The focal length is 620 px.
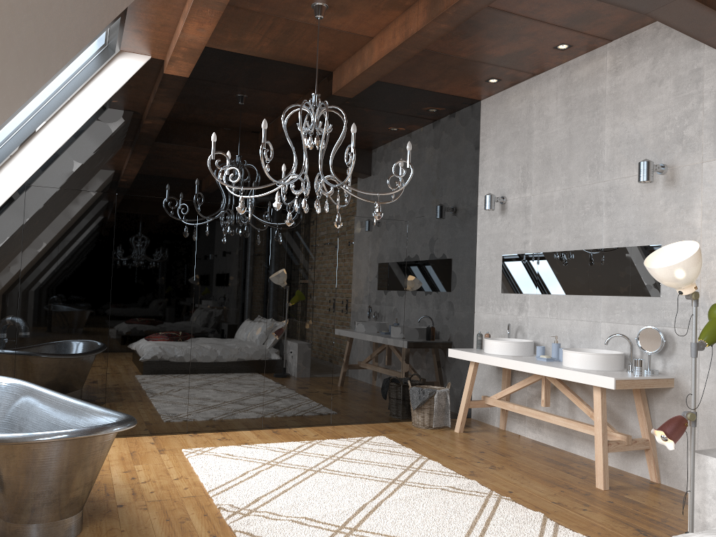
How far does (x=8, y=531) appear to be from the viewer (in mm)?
2929

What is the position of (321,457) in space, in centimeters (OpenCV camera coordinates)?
(-27, 143, 467)

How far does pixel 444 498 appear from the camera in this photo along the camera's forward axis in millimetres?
3832

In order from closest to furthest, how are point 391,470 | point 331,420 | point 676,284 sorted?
point 676,284 → point 391,470 → point 331,420

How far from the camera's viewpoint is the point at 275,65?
569cm

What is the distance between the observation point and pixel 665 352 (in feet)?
14.4

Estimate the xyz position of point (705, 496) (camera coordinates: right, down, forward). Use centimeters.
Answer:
(177, 117, 317)

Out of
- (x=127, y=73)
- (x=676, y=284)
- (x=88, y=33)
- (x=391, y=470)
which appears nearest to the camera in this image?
(x=676, y=284)

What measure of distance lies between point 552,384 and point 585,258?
115cm

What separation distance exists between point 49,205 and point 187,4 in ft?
6.43

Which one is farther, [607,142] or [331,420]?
[331,420]

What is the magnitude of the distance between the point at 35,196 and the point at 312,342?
2.62 metres

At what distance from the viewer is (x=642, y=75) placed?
185 inches

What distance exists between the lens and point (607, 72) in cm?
502

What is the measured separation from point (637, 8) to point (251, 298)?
370cm

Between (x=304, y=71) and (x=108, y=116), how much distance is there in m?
1.80

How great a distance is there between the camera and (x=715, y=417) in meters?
4.03

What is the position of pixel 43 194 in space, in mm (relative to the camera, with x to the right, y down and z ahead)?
(-2482, -587, 4886)

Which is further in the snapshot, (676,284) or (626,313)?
(626,313)

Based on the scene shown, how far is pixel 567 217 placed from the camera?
535 cm

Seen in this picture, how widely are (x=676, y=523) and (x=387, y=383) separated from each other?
9.75ft

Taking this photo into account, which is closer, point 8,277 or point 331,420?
point 8,277

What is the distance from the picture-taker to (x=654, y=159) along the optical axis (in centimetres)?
456
